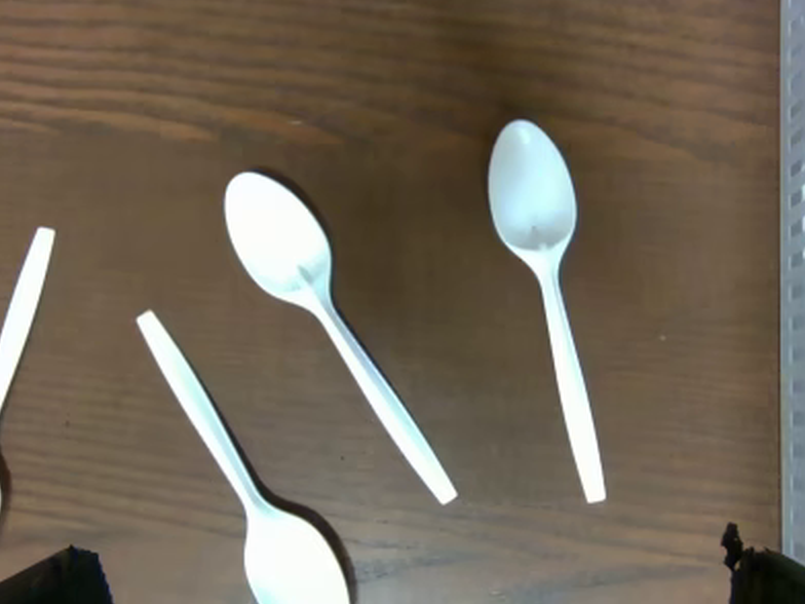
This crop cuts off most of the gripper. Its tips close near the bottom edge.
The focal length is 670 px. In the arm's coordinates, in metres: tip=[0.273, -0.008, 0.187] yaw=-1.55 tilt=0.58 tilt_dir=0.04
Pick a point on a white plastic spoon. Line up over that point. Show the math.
White plastic spoon: pixel (532, 194)
Where the gripper would land: (413, 482)
Gap right in the image: about 0.052 m
Gap up in the image: about 0.127 m
Image right, in the arm's axes = (cos(yaw), sin(yaw)) = (cos(-1.55), sin(-1.55)) = (0.021, -1.000)
Image up, in the arm's axes = (-sin(yaw), cos(yaw)) = (1.000, 0.021)
Move = gap right * image right + gap up * image up = 0.052 * (0.021, -1.000) + 0.127 * (1.000, 0.021) = (0.128, -0.049) m
Target = tip + move = (0.273, -0.008) + (0.128, -0.049) = (0.401, -0.057) m
Distance to move = sqrt(0.128^2 + (-0.049)^2) = 0.137 m
Lined up already (within 0.02 m)? 0.137 >= 0.02, so no
